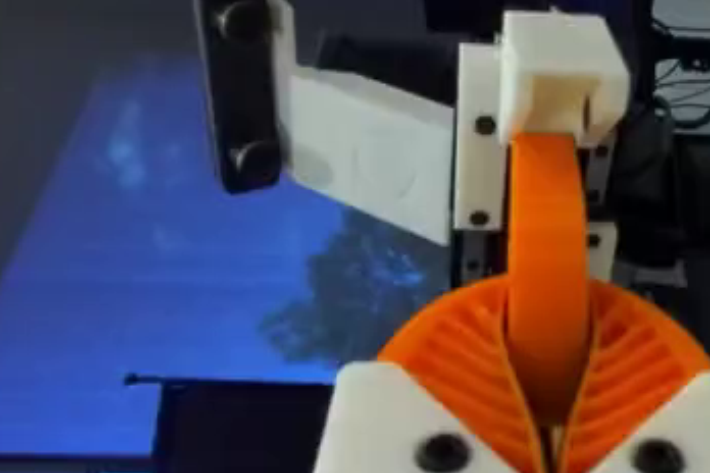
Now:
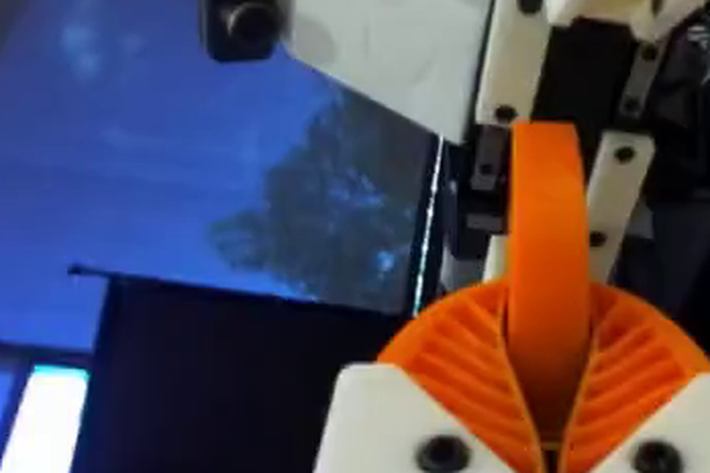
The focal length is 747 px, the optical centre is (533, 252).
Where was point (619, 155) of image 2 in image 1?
[589, 240]
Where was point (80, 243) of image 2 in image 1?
[135, 351]
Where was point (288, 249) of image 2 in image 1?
[332, 335]
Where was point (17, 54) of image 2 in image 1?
[66, 178]
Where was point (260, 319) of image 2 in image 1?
[308, 407]
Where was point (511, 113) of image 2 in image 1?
[484, 217]
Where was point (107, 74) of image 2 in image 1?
[149, 187]
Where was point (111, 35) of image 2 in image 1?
[150, 150]
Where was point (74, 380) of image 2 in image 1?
out of view
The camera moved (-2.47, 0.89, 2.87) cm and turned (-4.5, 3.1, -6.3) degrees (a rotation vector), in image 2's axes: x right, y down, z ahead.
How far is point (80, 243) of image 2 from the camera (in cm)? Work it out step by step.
Match in image 1: (135, 351)
Lens distortion: small
Without the rotation = (135, 351) rotated by (4.5, -3.1, 6.3) degrees = (78, 247)
Disparity in y = 247 - 243 = 4 px, too small to triangulate
Depth ≈ 231.0 cm
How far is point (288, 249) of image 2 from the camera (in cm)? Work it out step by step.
Match in image 1: (332, 335)
Lens distortion: small
Without the rotation = (332, 335) rotated by (4.5, -3.1, 6.3) degrees = (284, 252)
Disparity in x = 284 - 288 = -4 px, too small to triangulate
Depth ≈ 241.5 cm
